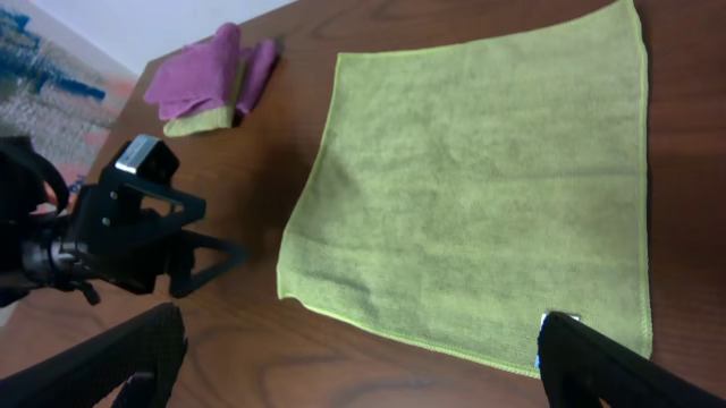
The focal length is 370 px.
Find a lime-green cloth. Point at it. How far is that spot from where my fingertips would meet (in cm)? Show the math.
Where the fingertips would meet: pixel (358, 337), depth ≈ 9.5 cm
Lime-green cloth: pixel (465, 230), depth ≈ 29.9 cm
Ahead = object depth - fingertip depth = 29.9 - 9.5 = 20.4 cm
Right of the fingertips ≈ 8.6 cm
Down from the fingertips ≈ -1.2 cm
Straight-line distance = √(ahead² + right² + down²) = √(20.4² + 8.6² + (-1.2)²) = 22.2 cm
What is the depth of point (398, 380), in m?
0.28
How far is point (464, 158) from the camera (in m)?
0.33
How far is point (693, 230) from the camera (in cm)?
22.6
